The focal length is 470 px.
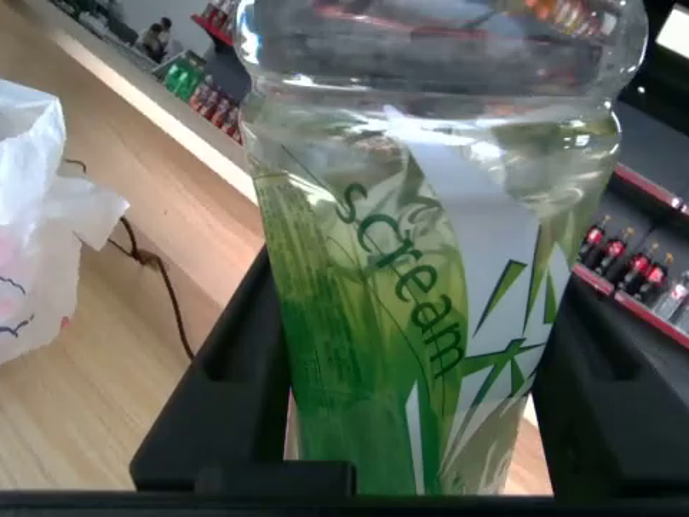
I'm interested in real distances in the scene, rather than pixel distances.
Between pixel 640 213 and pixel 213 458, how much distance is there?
236.4 cm

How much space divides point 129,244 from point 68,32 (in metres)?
0.284

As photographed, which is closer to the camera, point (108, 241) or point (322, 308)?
point (322, 308)

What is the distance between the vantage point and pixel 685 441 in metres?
0.066

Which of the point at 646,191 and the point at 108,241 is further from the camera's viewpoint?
the point at 646,191

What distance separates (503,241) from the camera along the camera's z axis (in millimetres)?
72

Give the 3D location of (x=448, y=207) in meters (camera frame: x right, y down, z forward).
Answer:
(0.015, -0.007, 0.068)

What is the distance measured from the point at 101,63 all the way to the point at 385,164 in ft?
2.085

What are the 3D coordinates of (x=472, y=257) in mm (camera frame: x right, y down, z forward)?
(20, 0, 71)

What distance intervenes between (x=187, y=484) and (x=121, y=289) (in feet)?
1.666

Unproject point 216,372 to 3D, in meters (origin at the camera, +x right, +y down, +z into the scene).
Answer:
(-0.023, 0.020, 0.085)

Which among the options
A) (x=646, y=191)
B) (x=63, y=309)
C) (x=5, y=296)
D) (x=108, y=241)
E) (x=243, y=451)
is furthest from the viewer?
(x=646, y=191)

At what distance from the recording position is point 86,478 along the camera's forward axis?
11.91 inches

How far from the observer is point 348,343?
0.081 metres

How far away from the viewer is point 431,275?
72 mm

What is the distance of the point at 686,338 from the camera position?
1.659 m

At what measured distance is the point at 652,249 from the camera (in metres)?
1.982

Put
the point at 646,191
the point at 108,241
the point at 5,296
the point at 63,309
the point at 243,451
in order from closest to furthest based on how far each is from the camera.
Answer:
the point at 243,451 → the point at 5,296 → the point at 63,309 → the point at 108,241 → the point at 646,191

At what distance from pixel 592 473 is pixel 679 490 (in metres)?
0.012

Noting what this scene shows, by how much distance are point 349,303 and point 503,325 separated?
0.027 meters

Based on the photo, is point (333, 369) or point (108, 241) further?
point (108, 241)

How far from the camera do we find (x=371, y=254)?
72 mm

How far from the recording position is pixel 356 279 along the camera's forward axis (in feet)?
0.245
